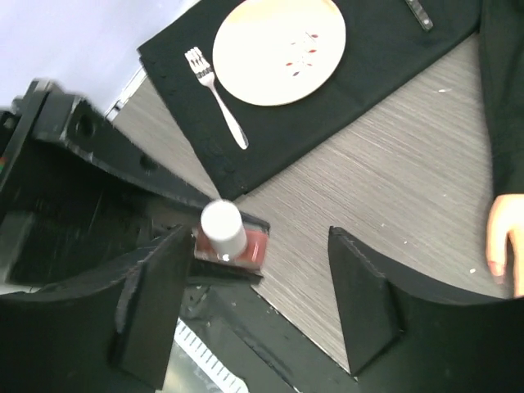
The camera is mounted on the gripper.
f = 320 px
The gripper needs to line up with the polish bottle; what side-to-side move does that take? (in centimetres) Count right as positive.

-1.0

Depth of the polish bottle from the viewer? (in centimetres)

12.6

